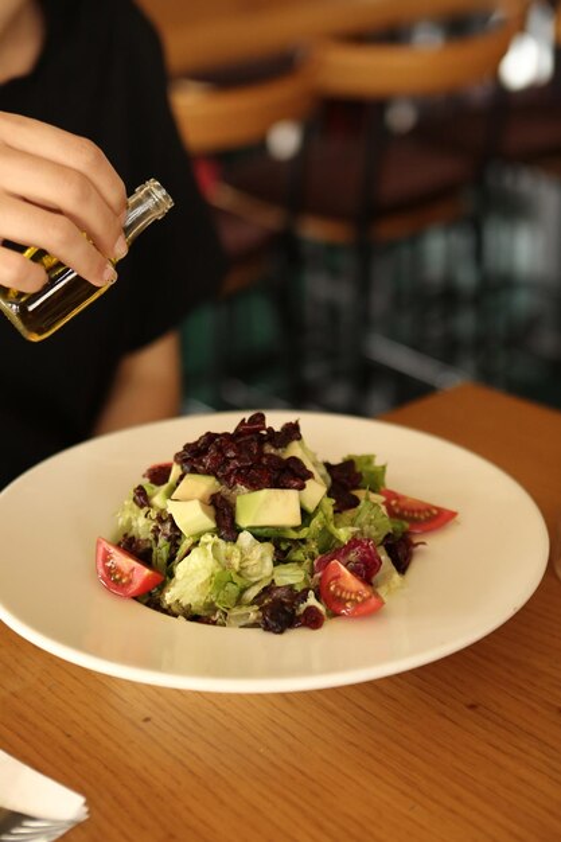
Operator: The avocado cube near x=268, y=507 — real length?
[A] 3.2 centimetres [B] 6.5 centimetres [C] 1.6 centimetres [D] 12.9 centimetres
Robot: [A]
Operator: What would a ruler say the salad is, lengthwise?
[A] 18.3 centimetres [B] 11.4 centimetres
Robot: [A]
Operator: What's the length of the vector from the salad near x=263, y=533 to the tomato slice near x=416, y=511?
[A] 21.4 centimetres [B] 10.2 centimetres [C] 44.8 centimetres
Robot: [B]
Operator: Find the distance between the salad and the camera.
[A] 56.1 centimetres [B] 18.4 centimetres [C] 32.2 centimetres [D] 97.8 centimetres
Robot: [D]
